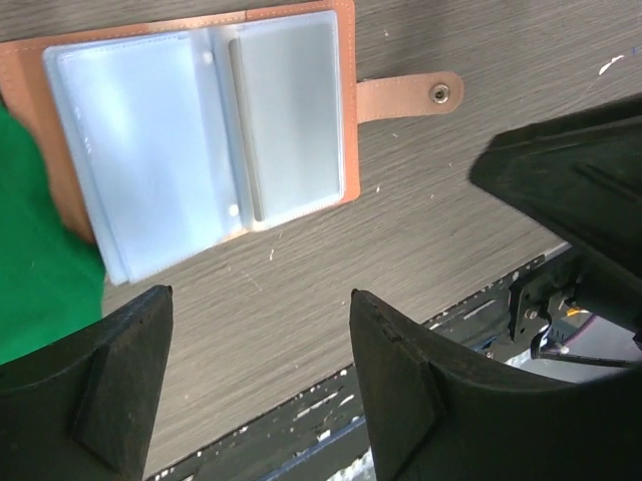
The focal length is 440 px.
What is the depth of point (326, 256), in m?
0.267
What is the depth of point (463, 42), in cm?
25.3
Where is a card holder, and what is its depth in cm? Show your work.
Pixel: (191, 175)
Opposite edges: (188, 30), (216, 243)
Apparent span = sqrt((216 - 188)**2 + (243 - 30)**2) = 215 px
Actual span ~ 9.5 cm
Depth = focal length * actual span / apparent span = 440 * 9.5 / 215 = 19.4 cm
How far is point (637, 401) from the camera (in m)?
0.039
